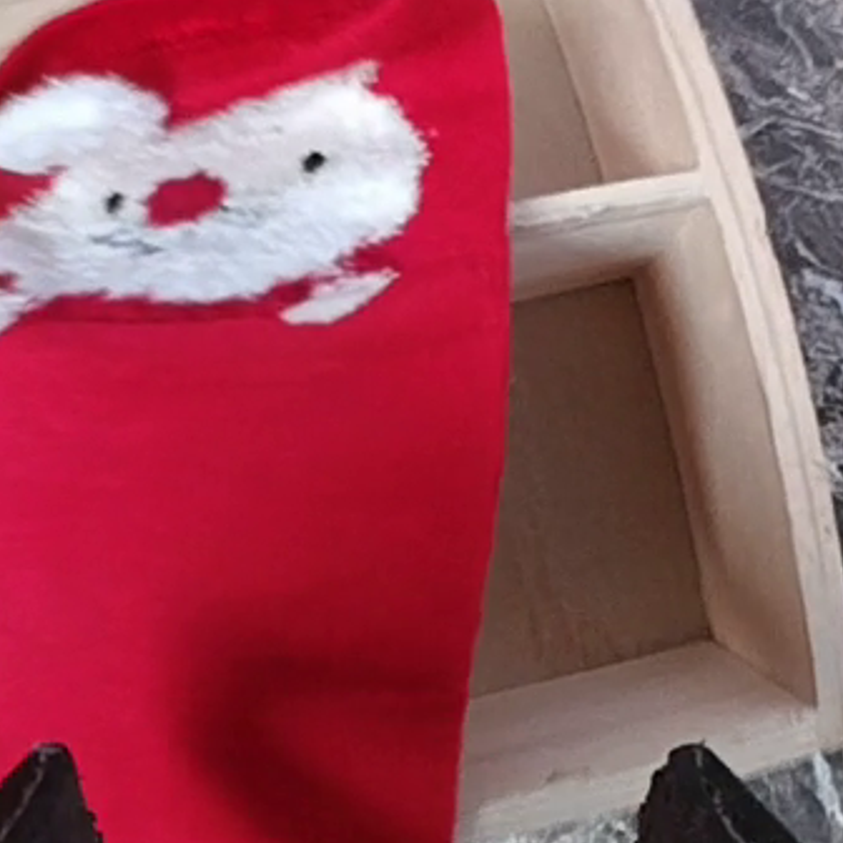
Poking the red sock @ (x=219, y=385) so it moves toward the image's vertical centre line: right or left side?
left

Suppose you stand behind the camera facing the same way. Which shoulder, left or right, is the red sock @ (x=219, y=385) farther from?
right

